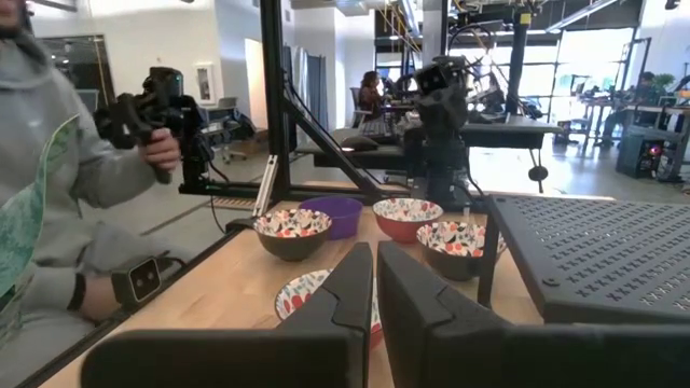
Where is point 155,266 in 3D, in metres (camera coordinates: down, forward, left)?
(0.089, 0.443, 0.236)

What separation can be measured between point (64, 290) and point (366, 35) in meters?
4.841

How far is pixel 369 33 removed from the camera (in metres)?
4.635

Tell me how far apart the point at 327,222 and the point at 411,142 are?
0.553 meters

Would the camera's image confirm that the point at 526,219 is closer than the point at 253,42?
Yes

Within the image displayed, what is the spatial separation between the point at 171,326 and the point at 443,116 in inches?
18.71

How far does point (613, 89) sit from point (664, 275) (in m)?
5.100

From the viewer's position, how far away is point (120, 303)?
42.7cm

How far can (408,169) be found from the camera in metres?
1.039

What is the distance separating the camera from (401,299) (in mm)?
80

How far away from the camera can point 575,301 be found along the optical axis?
0.646 ft

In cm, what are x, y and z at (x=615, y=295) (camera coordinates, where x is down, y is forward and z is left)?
(5.7, 20.1, -15.9)

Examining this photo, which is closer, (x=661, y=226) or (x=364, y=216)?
(x=661, y=226)

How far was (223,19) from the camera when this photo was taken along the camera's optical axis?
4.163m

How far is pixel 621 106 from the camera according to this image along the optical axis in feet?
13.258

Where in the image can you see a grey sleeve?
(106,178)

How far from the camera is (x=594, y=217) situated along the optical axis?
1.067 feet
